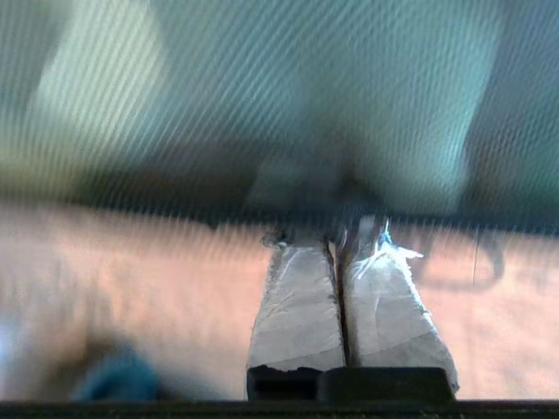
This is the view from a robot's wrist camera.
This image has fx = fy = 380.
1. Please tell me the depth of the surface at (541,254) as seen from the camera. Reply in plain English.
Maybe 23.5 centimetres.
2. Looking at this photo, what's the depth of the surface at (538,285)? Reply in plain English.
Around 24.6 centimetres.
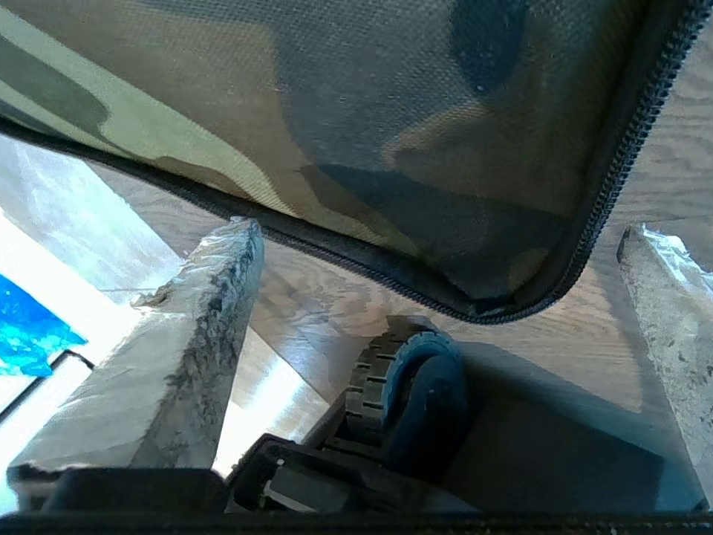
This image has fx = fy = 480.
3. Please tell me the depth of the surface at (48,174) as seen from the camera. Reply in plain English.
Maybe 75.6 centimetres.
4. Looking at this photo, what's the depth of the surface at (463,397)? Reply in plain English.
Around 52.9 centimetres.
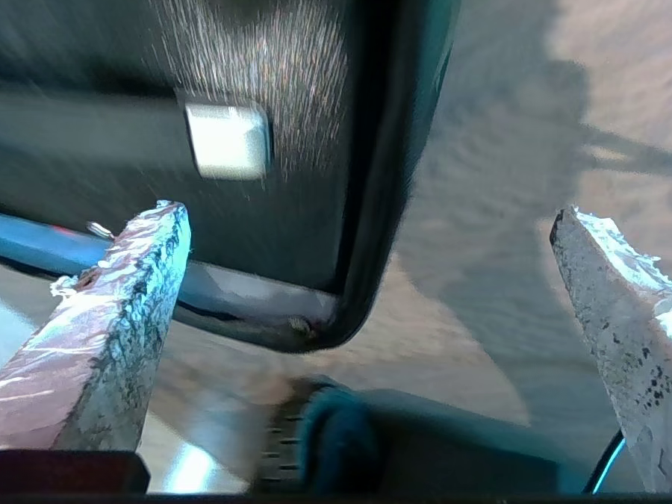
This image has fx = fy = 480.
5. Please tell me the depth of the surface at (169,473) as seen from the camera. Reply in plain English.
Maybe 92.9 centimetres.
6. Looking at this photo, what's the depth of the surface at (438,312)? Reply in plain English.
Around 42.9 centimetres.
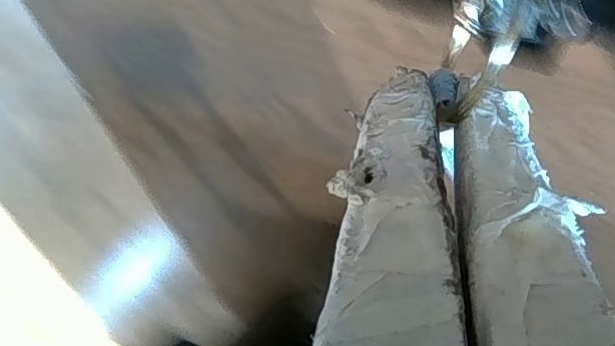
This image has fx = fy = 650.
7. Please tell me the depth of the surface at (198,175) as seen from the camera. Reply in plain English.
Maybe 69.5 centimetres.
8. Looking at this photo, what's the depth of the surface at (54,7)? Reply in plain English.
Around 63.3 centimetres.
